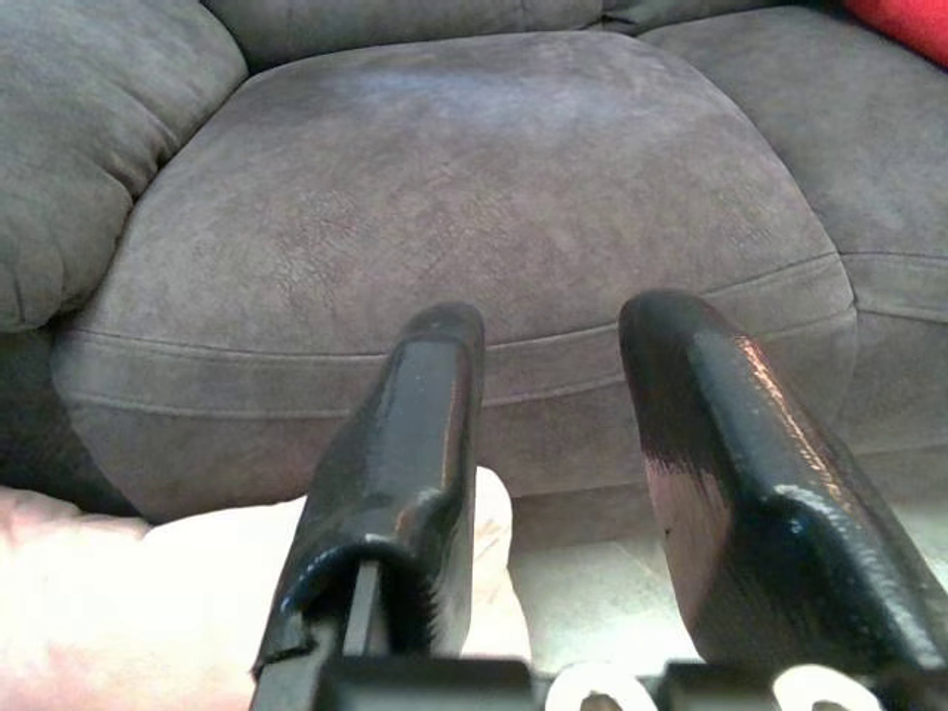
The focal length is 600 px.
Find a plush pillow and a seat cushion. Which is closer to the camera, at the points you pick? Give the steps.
Plush pillow: pixel (916, 22), depth ~ 49.5 cm
Seat cushion: pixel (538, 178), depth ~ 39.9 cm
Compare the depths: 39.9 < 49.5
Answer: seat cushion
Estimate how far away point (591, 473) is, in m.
0.43
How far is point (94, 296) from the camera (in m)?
0.36
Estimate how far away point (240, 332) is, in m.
0.35
